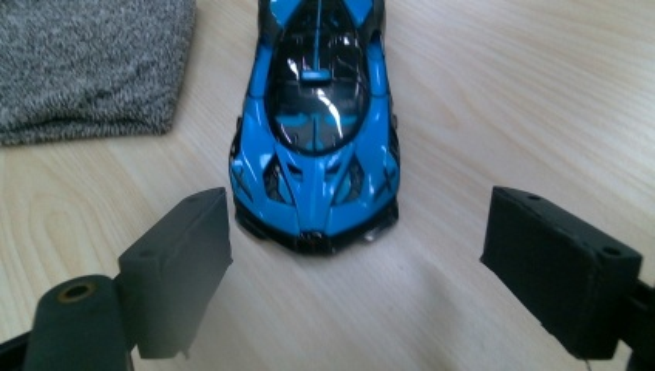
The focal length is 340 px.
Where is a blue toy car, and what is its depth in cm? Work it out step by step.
Pixel: (314, 153)
Edges: (237, 125), (396, 125)
Span in the image = 396 − 237 = 159 px
Real span ≈ 6.5 cm
Depth = focal length × real span / span in the image = 340 × 6.5 / 159 = 13.9 cm
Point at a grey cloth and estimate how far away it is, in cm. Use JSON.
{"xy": [95, 51], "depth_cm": 17.1}
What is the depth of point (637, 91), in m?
0.172
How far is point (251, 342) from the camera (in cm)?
12.0
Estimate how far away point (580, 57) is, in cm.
18.6
